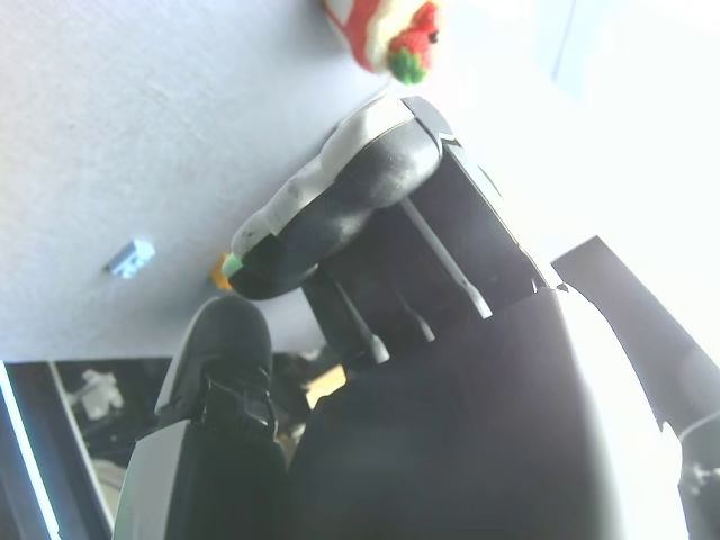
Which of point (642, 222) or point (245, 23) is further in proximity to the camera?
point (642, 222)

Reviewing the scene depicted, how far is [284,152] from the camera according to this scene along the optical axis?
294mm

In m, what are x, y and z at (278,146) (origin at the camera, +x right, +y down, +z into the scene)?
(-0.082, -0.109, 0.285)

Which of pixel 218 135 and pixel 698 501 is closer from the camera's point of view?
pixel 218 135

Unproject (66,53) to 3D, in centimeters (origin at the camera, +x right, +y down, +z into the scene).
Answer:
(-14.3, -10.5, 16.0)

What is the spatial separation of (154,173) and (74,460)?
0.503m

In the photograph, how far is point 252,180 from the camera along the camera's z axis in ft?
0.982

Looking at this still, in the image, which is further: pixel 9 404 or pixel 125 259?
pixel 9 404

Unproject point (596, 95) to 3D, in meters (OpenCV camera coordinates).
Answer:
(0.236, -0.215, 0.408)

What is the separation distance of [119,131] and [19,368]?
21.04 inches

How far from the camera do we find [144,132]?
8.42 inches

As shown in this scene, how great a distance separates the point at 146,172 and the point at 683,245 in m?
0.601

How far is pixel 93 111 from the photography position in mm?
188

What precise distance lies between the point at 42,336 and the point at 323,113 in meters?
0.303

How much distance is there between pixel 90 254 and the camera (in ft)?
0.878

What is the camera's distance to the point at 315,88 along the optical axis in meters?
0.258

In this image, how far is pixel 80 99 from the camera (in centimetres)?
18.0

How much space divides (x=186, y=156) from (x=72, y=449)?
1.711ft

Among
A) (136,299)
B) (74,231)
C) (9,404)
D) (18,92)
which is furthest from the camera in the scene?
(9,404)

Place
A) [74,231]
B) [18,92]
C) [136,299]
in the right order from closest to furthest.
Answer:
[18,92], [74,231], [136,299]

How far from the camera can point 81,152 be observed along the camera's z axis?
202 mm

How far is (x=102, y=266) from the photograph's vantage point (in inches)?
11.18

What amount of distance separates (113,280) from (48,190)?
0.364 ft
